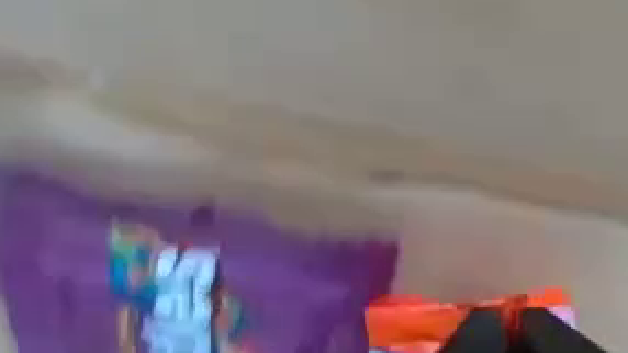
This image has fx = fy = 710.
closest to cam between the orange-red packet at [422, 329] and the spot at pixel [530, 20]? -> The spot at pixel [530, 20]
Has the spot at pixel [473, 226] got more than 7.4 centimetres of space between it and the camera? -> Yes
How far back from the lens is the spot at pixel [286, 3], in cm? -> Around 10.5 centimetres
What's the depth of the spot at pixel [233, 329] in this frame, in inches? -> Around 5.7 inches
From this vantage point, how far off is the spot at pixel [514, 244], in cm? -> Around 12.4 centimetres
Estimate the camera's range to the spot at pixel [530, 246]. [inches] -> Around 4.8 inches
